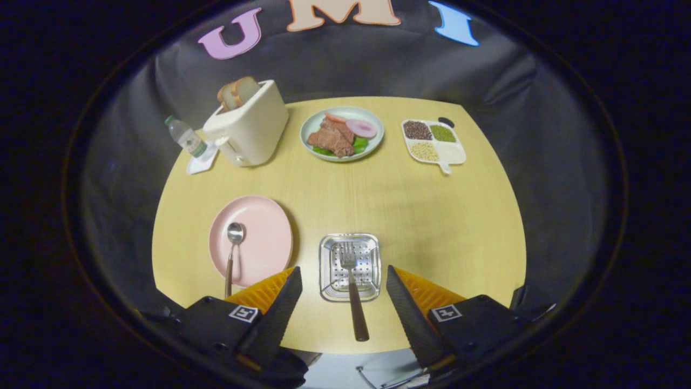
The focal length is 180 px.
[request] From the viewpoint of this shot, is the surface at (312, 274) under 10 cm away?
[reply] No
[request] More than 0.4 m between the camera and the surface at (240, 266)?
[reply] No
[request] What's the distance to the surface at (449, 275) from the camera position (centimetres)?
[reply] About 27.3 cm
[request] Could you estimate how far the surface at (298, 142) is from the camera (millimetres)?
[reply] About 433 mm
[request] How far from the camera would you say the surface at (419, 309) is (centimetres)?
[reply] About 7.6 cm
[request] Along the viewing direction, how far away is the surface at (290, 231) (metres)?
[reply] About 0.305 m
